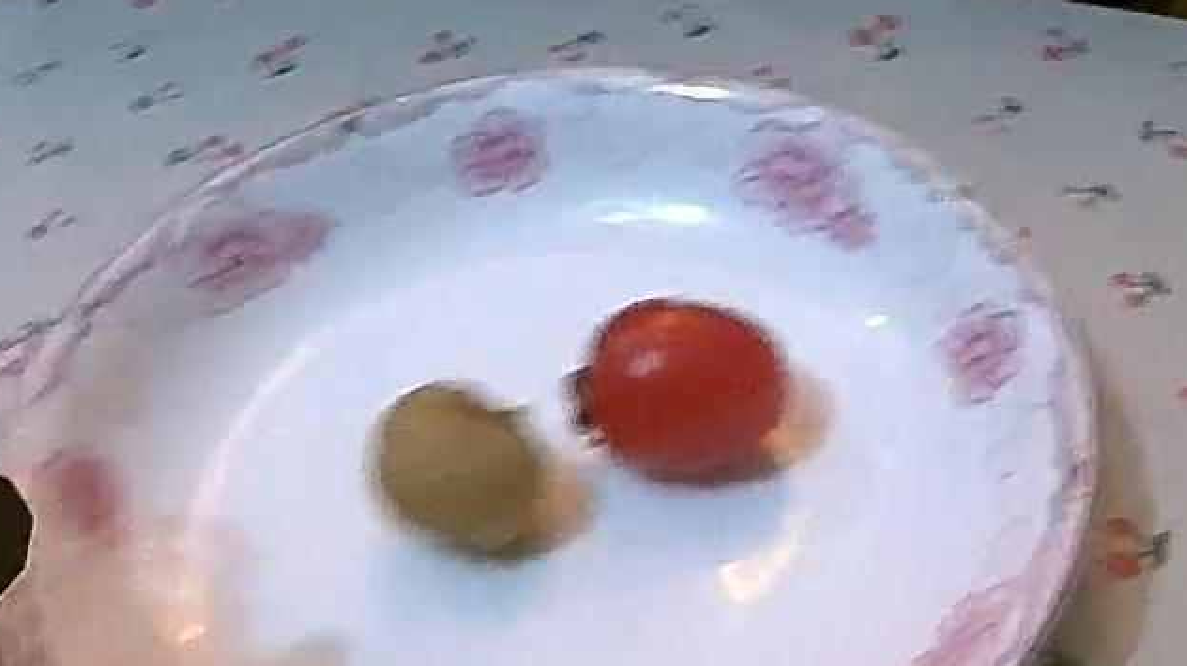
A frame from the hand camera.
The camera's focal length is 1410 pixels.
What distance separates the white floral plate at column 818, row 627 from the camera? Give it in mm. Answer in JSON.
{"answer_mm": 214}
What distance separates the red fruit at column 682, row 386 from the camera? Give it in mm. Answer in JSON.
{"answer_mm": 225}
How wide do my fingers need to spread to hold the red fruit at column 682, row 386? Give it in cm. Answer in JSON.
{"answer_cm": 3.2}
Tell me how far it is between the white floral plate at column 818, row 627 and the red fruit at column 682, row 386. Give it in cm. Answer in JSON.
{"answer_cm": 4.4}
